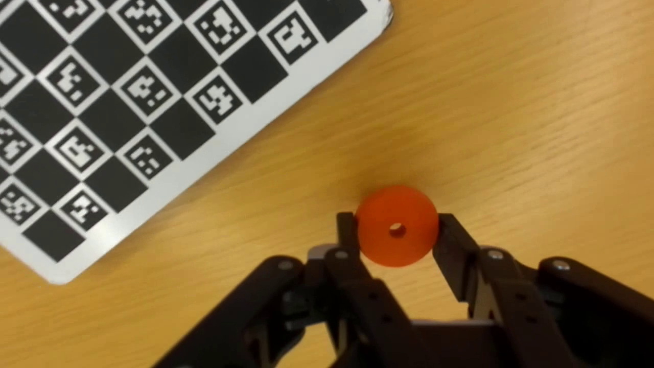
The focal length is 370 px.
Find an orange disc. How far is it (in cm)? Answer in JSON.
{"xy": [396, 212], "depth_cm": 15.5}
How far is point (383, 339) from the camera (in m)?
0.080
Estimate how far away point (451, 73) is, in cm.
16.6
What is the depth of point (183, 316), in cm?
21.5
